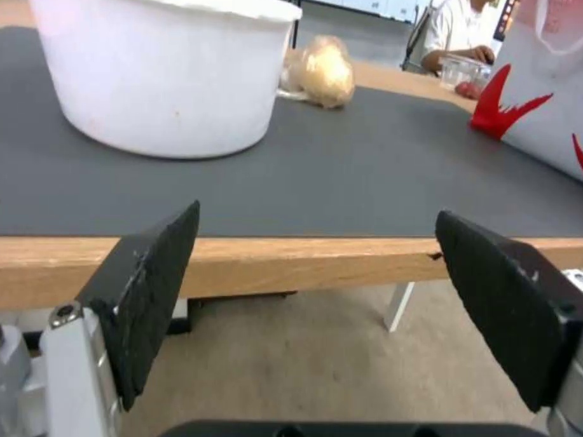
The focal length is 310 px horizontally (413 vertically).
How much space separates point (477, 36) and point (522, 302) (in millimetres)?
2528

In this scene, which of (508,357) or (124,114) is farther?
(124,114)

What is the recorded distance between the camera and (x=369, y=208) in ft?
0.85

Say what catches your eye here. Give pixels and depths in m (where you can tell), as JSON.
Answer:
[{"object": "clear clamshell tray", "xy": [462, 70]}, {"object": "bowl", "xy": [159, 67], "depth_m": 0.211}]

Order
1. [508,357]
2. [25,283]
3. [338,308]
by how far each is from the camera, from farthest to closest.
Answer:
[338,308]
[25,283]
[508,357]

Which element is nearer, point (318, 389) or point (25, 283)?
point (25, 283)

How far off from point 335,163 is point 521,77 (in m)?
0.34

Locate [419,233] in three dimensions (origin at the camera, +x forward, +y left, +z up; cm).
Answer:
(25.0, -10.3, -0.9)

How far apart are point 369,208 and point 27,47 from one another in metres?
0.43

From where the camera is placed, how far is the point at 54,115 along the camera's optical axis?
0.27m

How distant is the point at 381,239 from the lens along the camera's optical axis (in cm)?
23.5

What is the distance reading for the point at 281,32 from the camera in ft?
0.84

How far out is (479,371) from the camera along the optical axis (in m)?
1.25

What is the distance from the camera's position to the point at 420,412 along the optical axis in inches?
41.92

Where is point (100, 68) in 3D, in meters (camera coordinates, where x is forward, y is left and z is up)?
(0.209, 0.130, 0.076)

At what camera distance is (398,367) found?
46.39 inches

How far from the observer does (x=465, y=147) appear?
438mm

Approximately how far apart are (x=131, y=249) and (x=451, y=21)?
242.0cm
